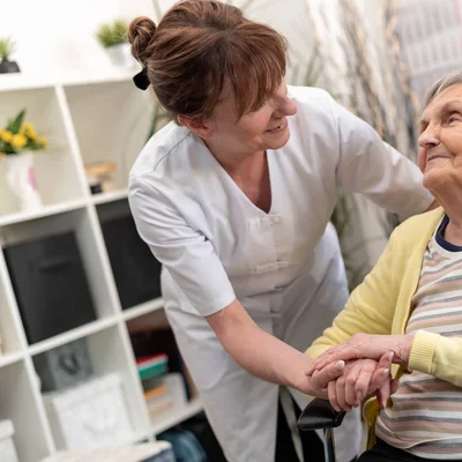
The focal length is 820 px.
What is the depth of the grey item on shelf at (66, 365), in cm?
299.6
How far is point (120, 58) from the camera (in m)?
3.141
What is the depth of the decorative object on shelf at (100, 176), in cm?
311.3
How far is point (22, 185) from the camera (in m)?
2.789
